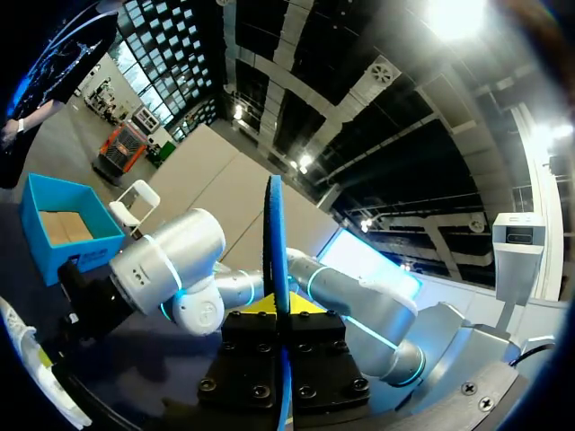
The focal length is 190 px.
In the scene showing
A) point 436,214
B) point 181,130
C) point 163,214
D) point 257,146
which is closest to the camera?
point 163,214

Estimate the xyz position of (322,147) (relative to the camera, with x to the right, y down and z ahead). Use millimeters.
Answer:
(1483, -2892, 7116)

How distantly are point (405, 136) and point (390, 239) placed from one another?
542.0cm

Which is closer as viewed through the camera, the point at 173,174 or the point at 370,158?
the point at 173,174

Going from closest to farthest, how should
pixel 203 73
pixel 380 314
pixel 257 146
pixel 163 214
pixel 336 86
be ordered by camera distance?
pixel 380 314
pixel 163 214
pixel 336 86
pixel 203 73
pixel 257 146

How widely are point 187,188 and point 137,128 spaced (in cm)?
181.3

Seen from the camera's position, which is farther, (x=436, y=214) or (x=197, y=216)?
(x=436, y=214)

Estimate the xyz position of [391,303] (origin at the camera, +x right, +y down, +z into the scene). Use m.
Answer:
(0.177, 0.141, 0.262)

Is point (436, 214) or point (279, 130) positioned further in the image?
point (279, 130)

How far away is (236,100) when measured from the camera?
7.61 meters

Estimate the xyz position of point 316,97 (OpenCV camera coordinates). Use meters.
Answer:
(1.019, -4.056, 5.284)

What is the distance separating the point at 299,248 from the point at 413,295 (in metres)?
1.31

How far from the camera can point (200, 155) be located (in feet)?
7.14

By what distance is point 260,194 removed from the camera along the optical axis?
2.20 m

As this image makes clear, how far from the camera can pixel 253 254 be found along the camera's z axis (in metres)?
2.02

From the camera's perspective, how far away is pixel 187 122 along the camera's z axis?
7.50 meters

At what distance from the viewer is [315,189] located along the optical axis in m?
9.45

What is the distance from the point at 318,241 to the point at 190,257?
191.4cm

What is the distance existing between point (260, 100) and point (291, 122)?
5.594ft

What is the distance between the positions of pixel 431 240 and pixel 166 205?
8.99m

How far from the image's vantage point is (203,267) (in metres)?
0.26

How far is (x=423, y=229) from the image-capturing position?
6459 mm

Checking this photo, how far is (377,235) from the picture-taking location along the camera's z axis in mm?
8852
